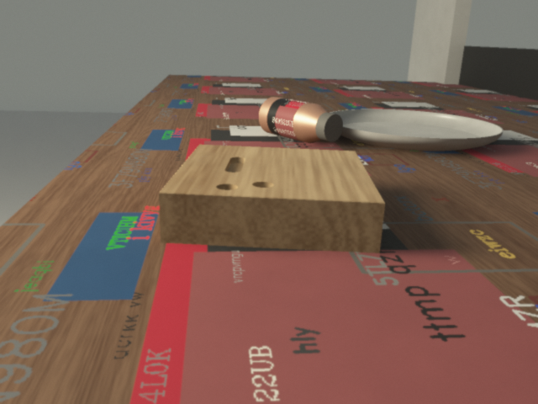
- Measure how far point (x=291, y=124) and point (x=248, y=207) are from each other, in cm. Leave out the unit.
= 29.6
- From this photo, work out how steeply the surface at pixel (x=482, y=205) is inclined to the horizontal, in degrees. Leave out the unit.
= 0
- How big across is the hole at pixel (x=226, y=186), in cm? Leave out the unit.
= 1.3
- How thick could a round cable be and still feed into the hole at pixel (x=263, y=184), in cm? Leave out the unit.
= 1.3
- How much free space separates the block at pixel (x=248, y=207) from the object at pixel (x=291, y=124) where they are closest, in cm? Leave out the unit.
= 13.9
